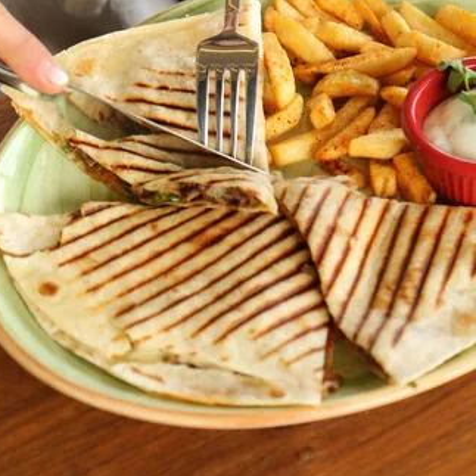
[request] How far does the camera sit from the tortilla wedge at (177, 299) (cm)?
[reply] 53.2 centimetres
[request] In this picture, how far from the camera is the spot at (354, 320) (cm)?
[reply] 51.3 centimetres
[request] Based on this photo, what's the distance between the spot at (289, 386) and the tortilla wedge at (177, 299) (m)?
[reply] 0.063 metres
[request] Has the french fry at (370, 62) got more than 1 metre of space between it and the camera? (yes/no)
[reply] No
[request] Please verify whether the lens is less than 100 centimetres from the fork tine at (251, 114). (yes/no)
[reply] Yes
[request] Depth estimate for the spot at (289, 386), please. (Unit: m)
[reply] 0.495 metres
